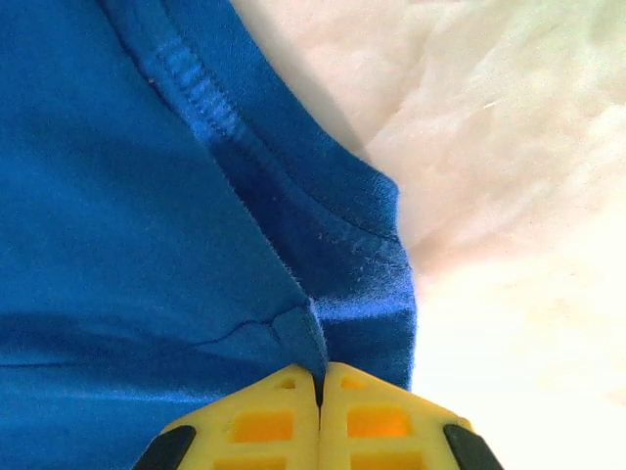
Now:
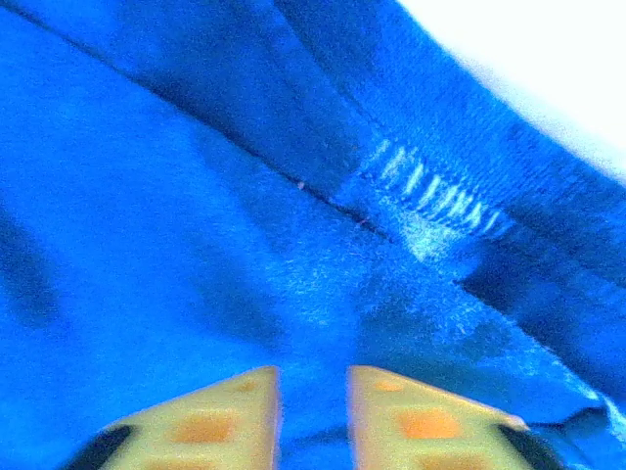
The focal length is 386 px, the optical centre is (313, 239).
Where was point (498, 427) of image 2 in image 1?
on the gripper
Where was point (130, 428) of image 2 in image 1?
on the gripper
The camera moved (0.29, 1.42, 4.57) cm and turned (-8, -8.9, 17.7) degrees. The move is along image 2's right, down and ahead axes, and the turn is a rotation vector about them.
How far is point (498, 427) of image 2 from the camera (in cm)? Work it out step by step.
Match in image 1: it moves with the camera, so can't triangulate
Estimated depth ≈ 6.3 cm
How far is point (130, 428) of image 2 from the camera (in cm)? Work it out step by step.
Match in image 1: it moves with the camera, so can't triangulate
Estimated depth ≈ 6.3 cm
